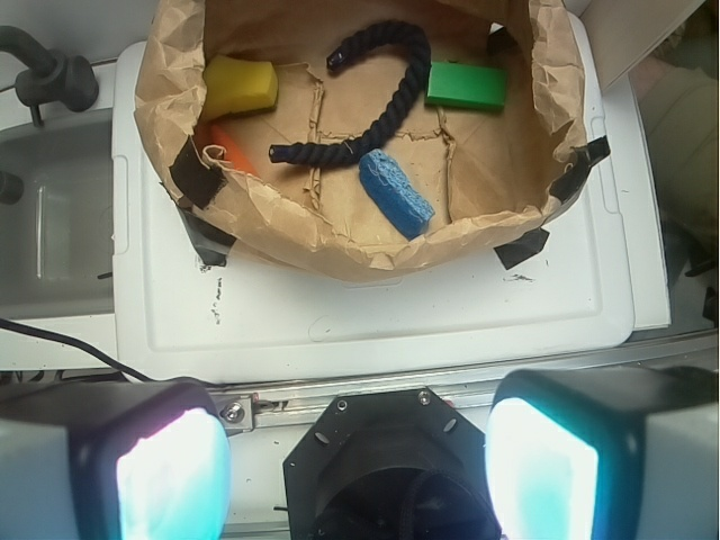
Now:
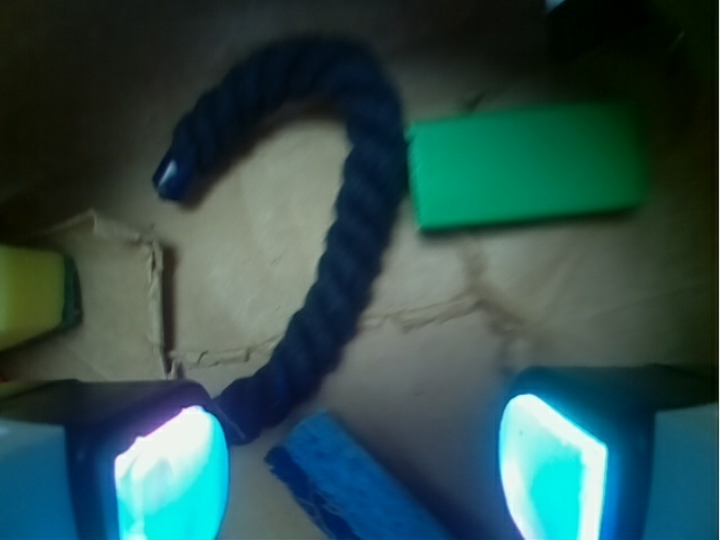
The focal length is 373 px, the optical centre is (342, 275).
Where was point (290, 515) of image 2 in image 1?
[356, 198]
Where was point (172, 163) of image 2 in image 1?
[339, 54]
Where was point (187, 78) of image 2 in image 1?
[350, 23]
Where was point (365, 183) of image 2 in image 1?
[412, 77]
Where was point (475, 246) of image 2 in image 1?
[443, 114]
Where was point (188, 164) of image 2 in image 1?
[345, 56]
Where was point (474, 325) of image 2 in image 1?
[438, 141]
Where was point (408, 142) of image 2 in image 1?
[431, 66]
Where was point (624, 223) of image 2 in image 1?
[498, 117]
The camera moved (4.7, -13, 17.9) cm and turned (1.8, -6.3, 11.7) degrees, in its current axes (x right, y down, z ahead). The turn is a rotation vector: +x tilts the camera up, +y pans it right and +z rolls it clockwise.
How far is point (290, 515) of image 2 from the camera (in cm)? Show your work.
Match in image 1: (356, 198)
Lens distortion: too large to triangulate
Depth by eye ≈ 11.1 cm
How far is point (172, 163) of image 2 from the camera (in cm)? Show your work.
Match in image 1: (339, 54)
Lens distortion: small
Without the rotation = (339, 54) rotated by (-1.8, 6.3, -11.7) degrees = (337, 71)
Disparity in x = 337 - 172 = 165 px
Pixels from centre = 337 - 342 = -5 px
Depth = (focal length · move right - pixels from centre · move ahead) / disparity = (373 · 4.7 - (-5) · 17.9) / 165 = (1753.1 - (-89.5)) / 165 = 1842.6 / 165 = 11.2 cm
